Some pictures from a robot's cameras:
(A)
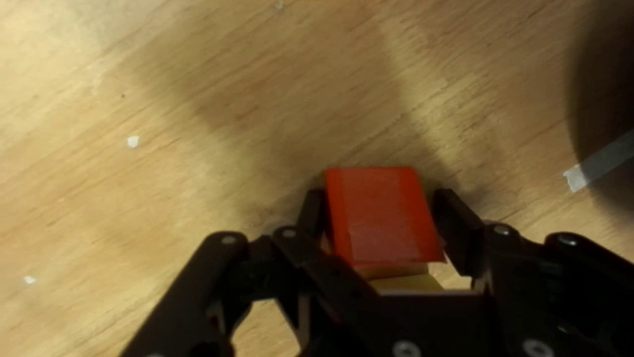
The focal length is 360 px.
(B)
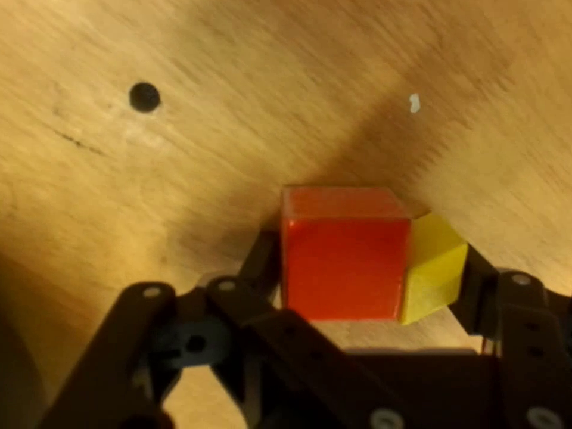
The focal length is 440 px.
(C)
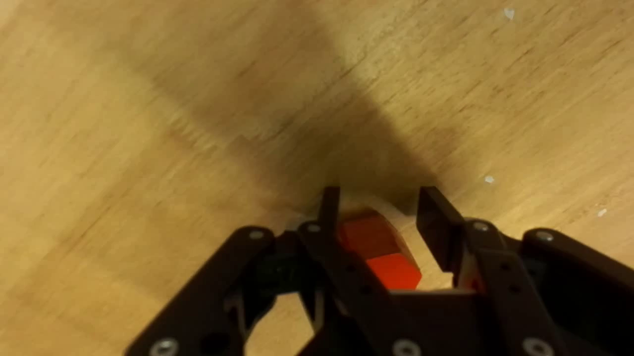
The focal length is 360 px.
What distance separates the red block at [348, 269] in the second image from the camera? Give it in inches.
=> 5.2
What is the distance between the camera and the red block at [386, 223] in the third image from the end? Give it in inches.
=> 5.5
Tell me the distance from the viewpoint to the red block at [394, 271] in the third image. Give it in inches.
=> 6.0
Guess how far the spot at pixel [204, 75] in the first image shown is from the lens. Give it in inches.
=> 5.5
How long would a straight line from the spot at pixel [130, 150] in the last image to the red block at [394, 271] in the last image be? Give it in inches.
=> 4.6
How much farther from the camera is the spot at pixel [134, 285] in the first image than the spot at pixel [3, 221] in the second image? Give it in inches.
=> 0.9
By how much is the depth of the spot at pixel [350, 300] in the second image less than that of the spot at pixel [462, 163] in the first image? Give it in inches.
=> 0.9
